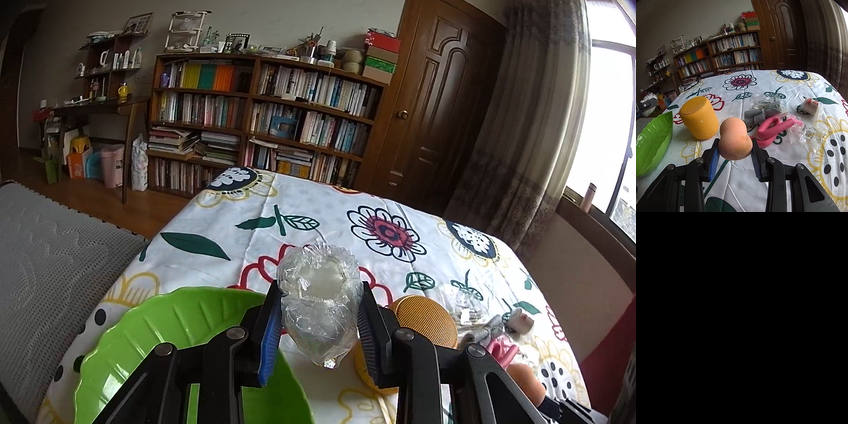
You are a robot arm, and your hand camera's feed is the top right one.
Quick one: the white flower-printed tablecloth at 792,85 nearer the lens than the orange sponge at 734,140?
No.
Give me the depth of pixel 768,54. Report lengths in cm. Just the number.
147.5
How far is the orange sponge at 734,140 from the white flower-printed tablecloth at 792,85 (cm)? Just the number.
33.9
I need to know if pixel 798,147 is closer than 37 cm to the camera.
Yes.
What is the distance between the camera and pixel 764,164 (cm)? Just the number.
6.8
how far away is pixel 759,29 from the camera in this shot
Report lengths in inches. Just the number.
45.8
